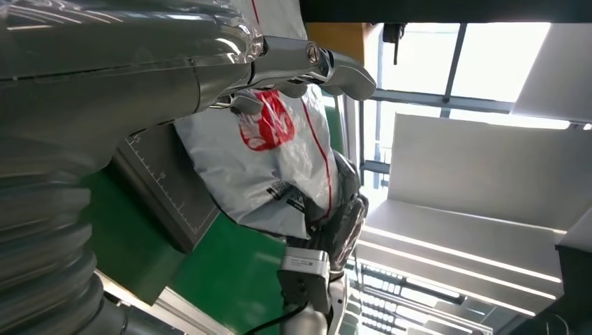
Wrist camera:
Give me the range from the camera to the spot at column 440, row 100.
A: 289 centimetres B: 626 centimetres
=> A
